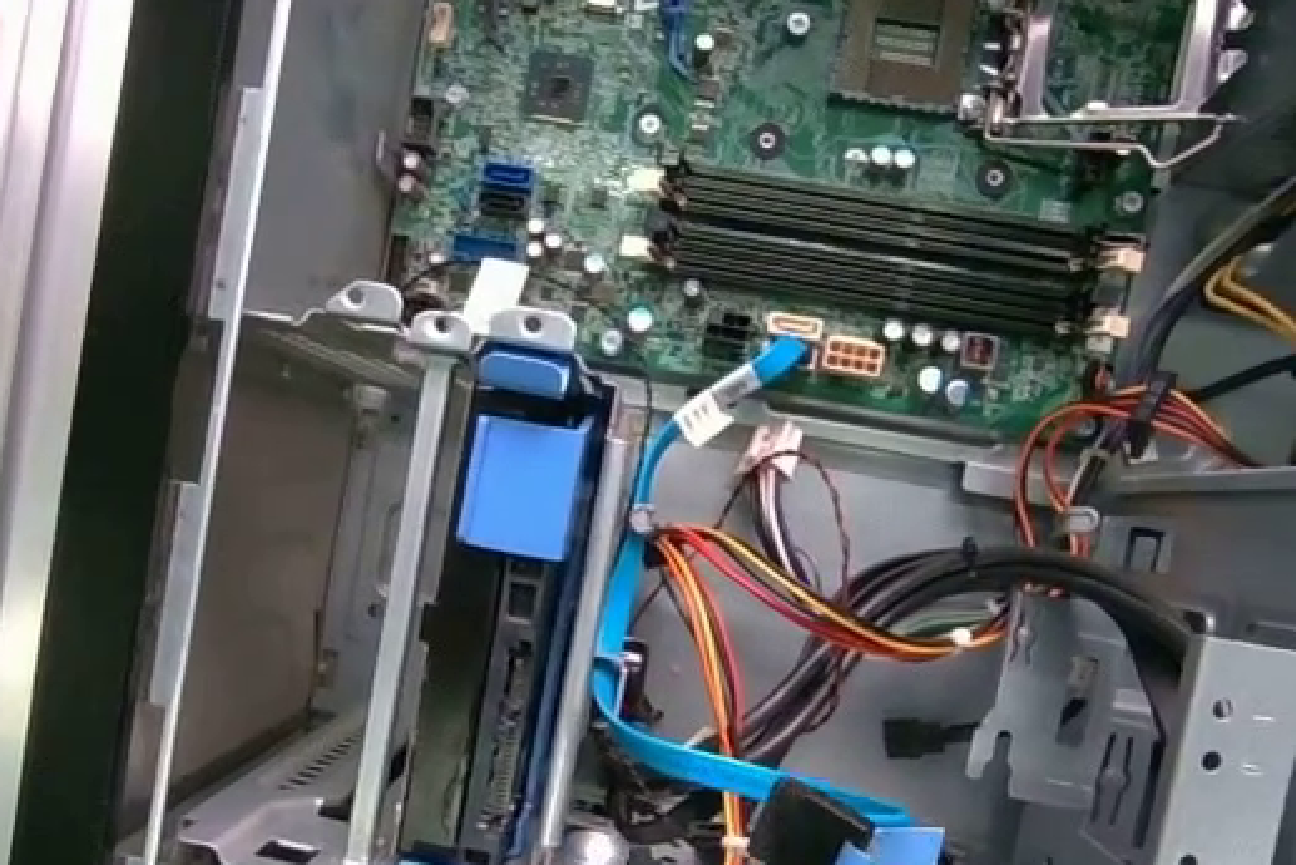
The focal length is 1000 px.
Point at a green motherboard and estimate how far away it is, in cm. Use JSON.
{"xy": [715, 129], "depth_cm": 33.0}
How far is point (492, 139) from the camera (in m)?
0.335
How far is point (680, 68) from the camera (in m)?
0.319
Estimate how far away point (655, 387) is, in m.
0.346
